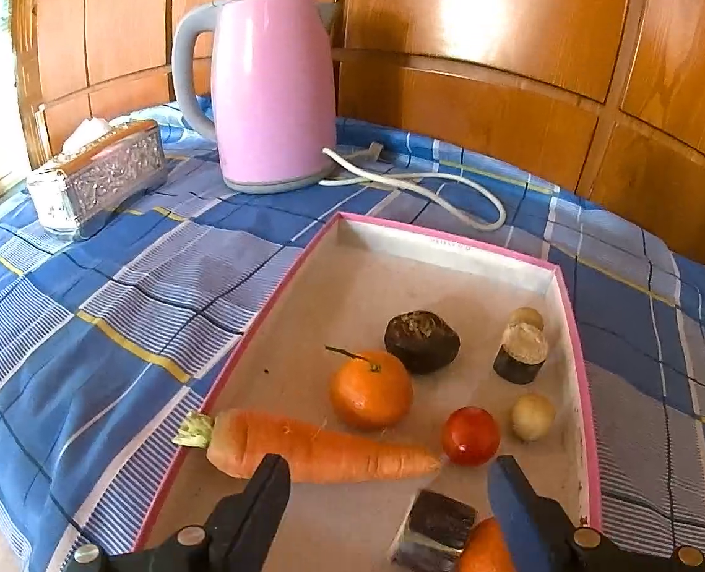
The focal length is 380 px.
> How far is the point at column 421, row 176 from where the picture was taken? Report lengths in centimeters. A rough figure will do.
47 centimeters
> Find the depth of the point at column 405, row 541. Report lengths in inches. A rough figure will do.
4 inches
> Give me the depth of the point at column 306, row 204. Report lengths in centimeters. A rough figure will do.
39 centimeters
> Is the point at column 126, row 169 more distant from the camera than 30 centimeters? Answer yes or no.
Yes
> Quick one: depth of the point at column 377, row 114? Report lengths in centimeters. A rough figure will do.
53 centimeters
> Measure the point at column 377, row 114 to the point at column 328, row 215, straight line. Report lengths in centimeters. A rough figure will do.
25 centimeters
